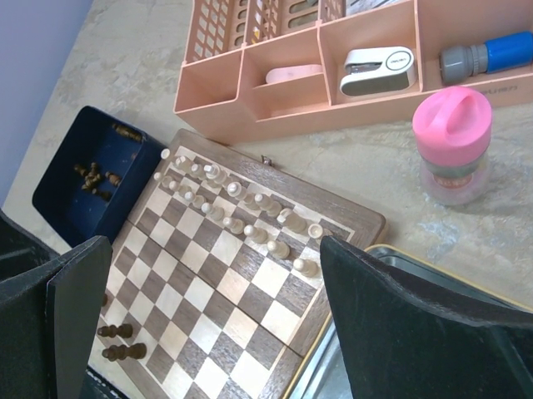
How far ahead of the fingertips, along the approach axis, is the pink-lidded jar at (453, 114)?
~3.5 inches
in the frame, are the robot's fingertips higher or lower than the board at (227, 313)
Higher
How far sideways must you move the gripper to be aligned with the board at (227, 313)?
Right 0.4 inches
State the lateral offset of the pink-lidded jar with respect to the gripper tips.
Right 5.4 inches
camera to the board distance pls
~14.4 inches
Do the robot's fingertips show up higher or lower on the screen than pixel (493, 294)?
Higher
